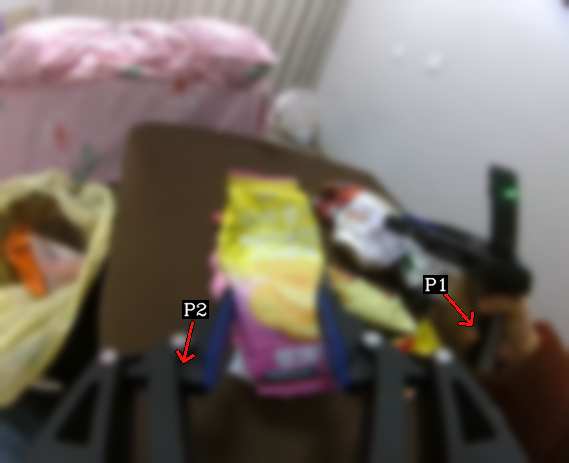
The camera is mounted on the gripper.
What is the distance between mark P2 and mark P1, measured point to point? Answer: 0.266 meters
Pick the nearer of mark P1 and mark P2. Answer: mark P2
